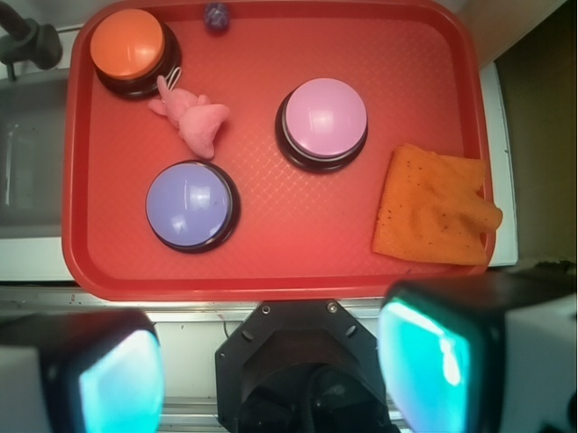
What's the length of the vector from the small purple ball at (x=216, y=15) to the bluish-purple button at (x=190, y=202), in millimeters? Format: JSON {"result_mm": 189}
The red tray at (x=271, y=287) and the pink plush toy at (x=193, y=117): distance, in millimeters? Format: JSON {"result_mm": 167}
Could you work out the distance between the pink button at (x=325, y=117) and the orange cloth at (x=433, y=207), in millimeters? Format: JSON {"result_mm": 131}
